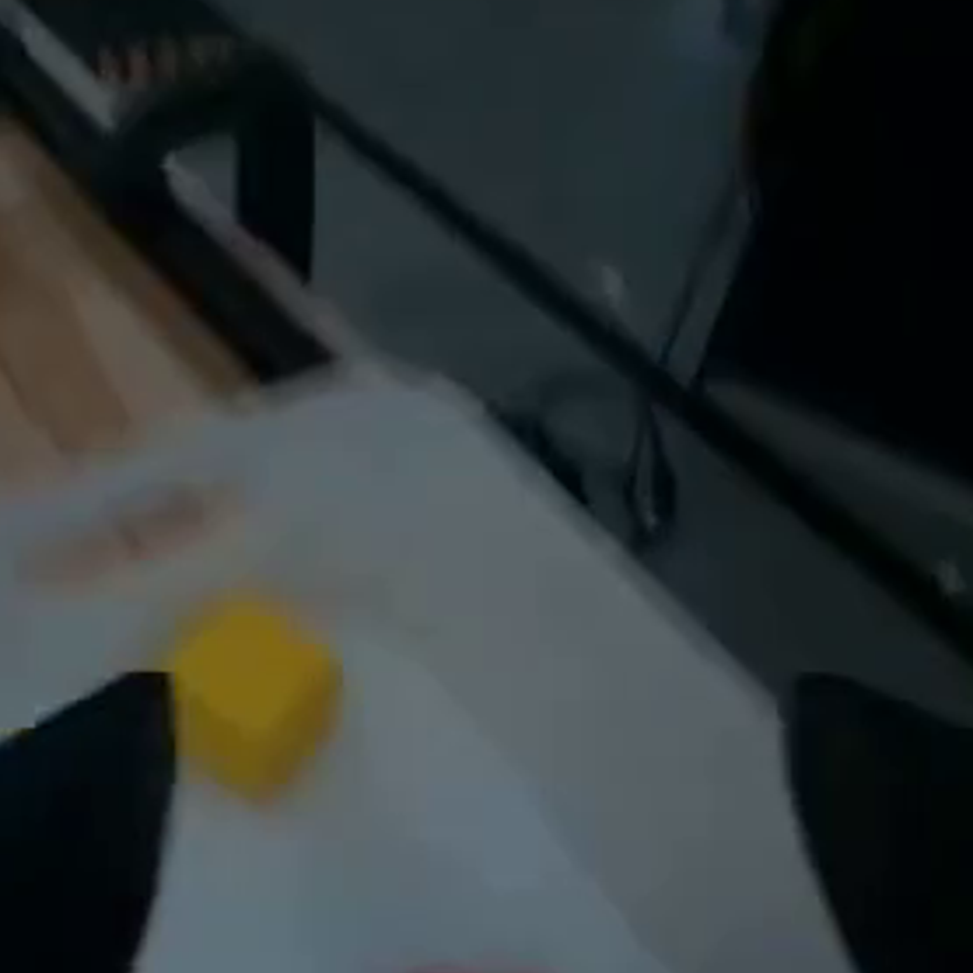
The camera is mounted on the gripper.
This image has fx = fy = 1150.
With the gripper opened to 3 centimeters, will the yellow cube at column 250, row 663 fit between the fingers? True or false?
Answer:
false
